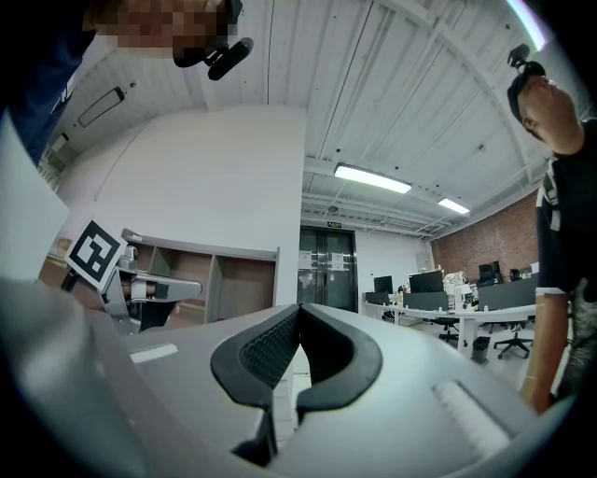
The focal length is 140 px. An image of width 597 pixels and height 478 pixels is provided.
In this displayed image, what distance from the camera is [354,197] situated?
276.3 cm

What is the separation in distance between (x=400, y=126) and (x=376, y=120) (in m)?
0.341

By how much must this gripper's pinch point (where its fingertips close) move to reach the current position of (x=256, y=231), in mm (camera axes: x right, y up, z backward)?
(-220, 75, -573)

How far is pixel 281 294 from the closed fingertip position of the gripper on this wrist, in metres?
0.542

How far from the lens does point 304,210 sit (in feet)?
10.819

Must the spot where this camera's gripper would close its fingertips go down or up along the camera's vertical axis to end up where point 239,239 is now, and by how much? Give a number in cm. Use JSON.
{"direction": "up", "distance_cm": 3.3}

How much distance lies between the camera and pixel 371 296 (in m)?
2.894

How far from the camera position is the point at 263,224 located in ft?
2.290

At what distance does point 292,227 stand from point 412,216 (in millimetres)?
3740

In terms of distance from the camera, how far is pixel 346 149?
1782 millimetres

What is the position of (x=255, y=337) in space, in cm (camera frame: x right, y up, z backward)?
(-2.4, -5.3, -6.2)

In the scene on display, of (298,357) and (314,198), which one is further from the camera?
(314,198)

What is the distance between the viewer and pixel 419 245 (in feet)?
13.641

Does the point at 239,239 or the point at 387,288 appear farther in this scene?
the point at 387,288

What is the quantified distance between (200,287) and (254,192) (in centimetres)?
66.3

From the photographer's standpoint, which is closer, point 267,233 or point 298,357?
point 267,233

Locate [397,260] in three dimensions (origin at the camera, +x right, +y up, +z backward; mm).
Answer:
(2946, -757, -3827)

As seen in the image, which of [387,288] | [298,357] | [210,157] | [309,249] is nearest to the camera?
[210,157]

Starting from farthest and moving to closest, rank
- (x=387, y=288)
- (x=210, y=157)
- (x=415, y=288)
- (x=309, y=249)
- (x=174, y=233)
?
(x=309, y=249)
(x=387, y=288)
(x=415, y=288)
(x=210, y=157)
(x=174, y=233)

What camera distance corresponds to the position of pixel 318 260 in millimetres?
3552

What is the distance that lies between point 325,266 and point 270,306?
3.075m

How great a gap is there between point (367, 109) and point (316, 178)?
1.328 m

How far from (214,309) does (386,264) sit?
4342mm

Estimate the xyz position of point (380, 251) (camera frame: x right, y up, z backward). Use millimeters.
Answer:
(2291, -475, -3822)

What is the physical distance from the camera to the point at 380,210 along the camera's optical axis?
114.93 inches

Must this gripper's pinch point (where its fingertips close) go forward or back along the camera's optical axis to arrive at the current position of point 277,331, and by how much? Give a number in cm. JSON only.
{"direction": "back", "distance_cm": 2.9}

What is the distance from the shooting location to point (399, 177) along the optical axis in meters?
2.130
